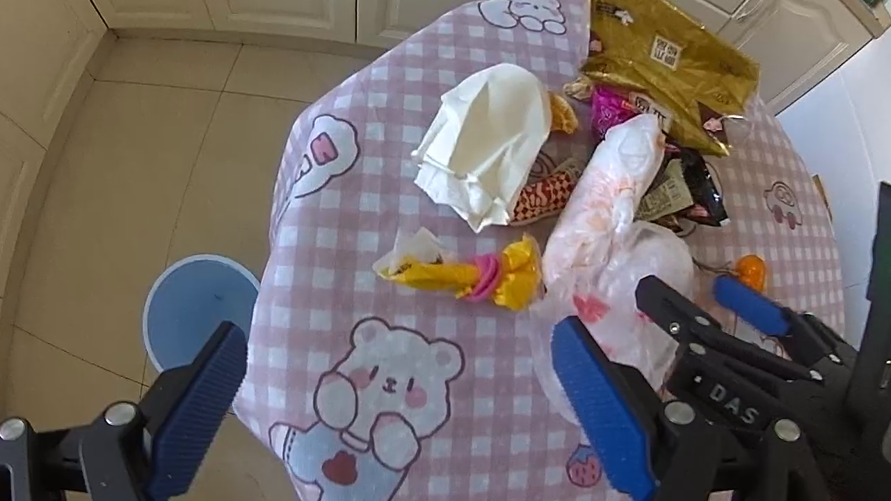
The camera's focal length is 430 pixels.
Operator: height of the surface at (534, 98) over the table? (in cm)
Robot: 4.7 cm
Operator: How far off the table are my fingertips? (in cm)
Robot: 11.2 cm
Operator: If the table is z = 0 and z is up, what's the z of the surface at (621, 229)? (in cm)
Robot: 5.6 cm
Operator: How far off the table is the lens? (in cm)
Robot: 24.7 cm
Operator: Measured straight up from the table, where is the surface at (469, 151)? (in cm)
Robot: 4.4 cm
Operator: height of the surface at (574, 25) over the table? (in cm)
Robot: 0.0 cm
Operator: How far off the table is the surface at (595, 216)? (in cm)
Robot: 4.7 cm
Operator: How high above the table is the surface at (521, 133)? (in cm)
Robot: 3.9 cm
